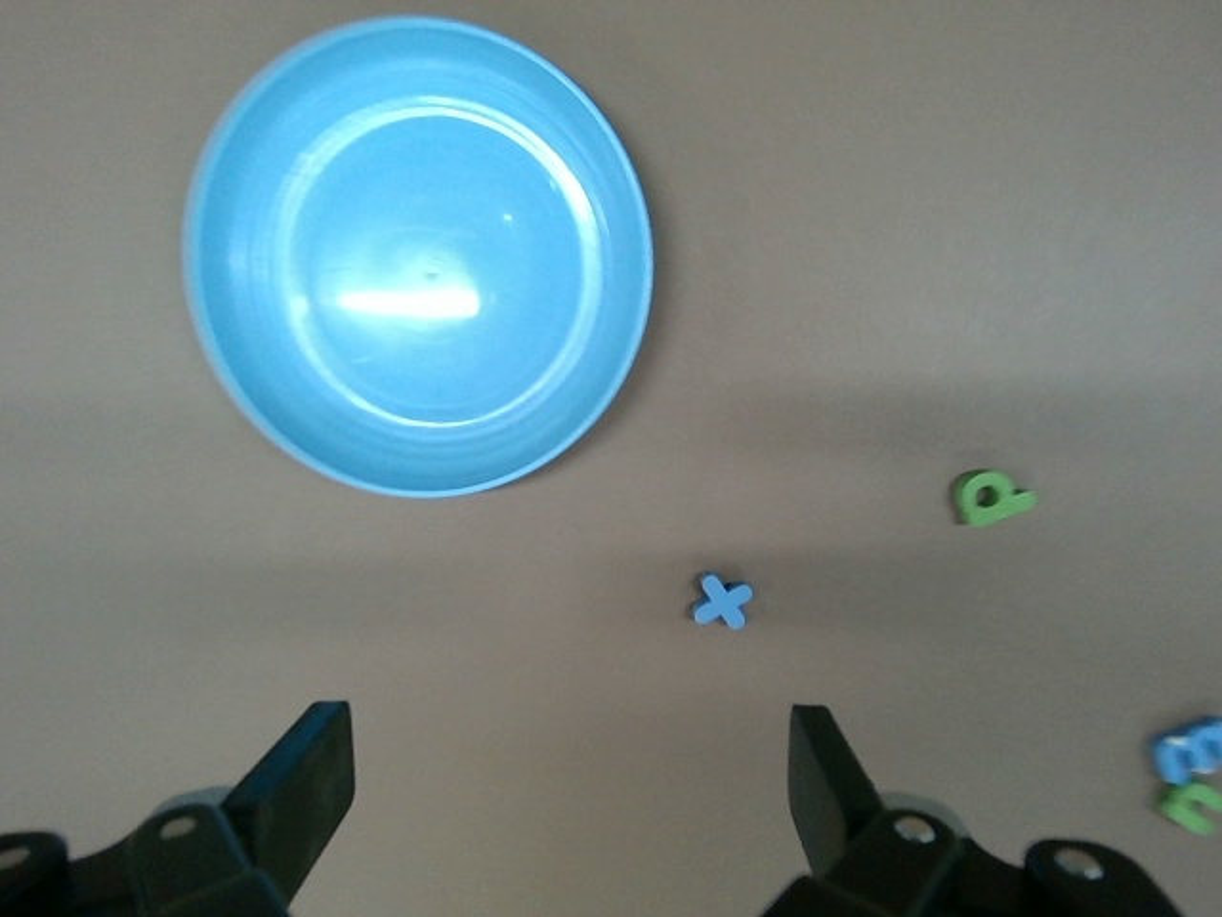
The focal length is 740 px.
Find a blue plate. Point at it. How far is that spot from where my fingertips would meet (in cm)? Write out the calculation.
Where the fingertips would meet: at (570, 746), depth: about 16.4 cm
Blue plate: at (417, 243), depth: about 33.2 cm
Ahead = object depth - fingertip depth = 33.2 - 16.4 = 16.8 cm
Right of the fingertips: about -8.0 cm
Down from the fingertips: about -16.3 cm
Total distance = sqrt(ahead^2 + right^2 + down^2) = sqrt(16.8^2 + (-8.0)^2 + (-16.3)^2) = 24.7 cm
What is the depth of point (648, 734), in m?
0.368
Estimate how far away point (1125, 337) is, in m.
0.339
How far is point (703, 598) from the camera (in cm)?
35.8
